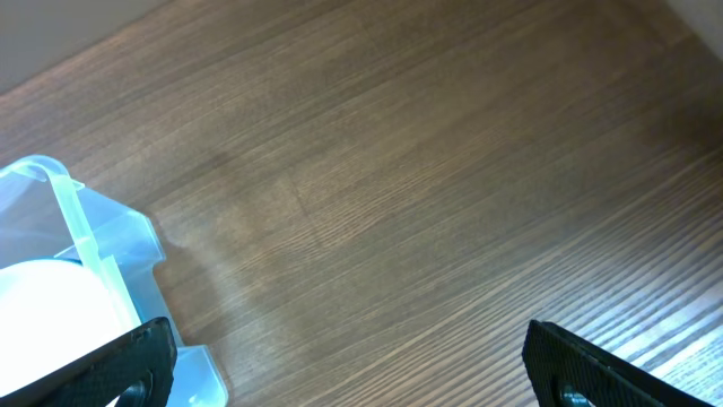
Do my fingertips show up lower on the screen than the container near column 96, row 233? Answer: Yes.
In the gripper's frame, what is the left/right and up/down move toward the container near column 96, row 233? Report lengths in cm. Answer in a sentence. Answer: It's 21.0 centimetres left and 7.2 centimetres down in the gripper's frame.
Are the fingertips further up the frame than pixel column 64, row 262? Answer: No.
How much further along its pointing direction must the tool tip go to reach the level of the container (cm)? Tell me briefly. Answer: Still 18.0 centimetres.
